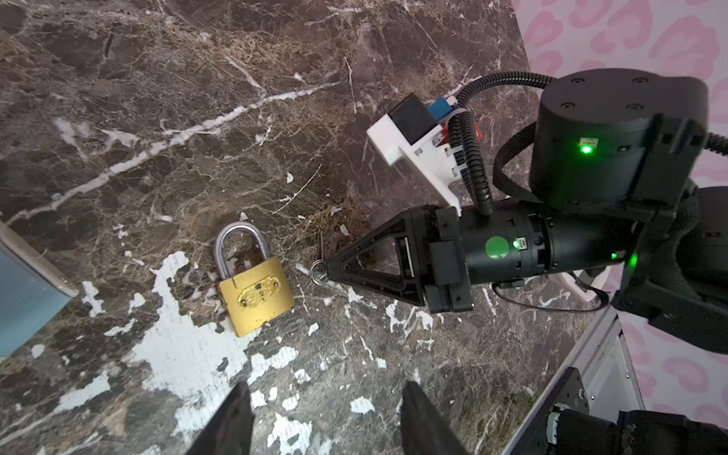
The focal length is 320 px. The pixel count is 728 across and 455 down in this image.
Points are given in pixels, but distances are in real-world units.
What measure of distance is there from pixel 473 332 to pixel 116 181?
0.383 metres

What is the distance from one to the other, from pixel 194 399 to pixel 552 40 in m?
0.741

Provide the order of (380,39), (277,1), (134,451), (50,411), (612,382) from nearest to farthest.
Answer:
1. (50,411)
2. (134,451)
3. (277,1)
4. (380,39)
5. (612,382)

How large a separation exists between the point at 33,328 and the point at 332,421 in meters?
0.215

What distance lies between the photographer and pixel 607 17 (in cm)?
55.9

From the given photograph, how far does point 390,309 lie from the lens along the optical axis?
1.059 feet

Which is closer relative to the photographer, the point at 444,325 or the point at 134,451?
the point at 134,451

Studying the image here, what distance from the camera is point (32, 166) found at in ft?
0.528

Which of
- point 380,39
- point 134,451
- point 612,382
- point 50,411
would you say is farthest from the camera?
point 612,382

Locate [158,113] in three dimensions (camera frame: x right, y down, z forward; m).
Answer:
(-0.145, -0.075, 0.206)

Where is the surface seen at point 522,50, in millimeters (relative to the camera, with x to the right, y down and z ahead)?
(265, -282, 572)

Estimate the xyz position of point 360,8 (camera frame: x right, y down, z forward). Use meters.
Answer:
(-0.005, -0.222, 0.342)

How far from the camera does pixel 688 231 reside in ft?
0.694

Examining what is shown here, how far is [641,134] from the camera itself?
0.178 meters

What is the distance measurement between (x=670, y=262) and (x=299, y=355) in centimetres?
24.5

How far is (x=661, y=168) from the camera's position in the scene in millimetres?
183

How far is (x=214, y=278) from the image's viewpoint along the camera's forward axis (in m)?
0.220

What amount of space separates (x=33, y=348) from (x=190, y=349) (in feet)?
0.271

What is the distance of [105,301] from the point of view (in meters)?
0.178

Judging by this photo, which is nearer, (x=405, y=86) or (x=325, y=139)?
(x=325, y=139)

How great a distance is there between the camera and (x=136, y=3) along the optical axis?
0.203m

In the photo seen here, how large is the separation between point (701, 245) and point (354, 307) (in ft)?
0.743

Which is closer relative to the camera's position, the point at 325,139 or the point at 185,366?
the point at 185,366
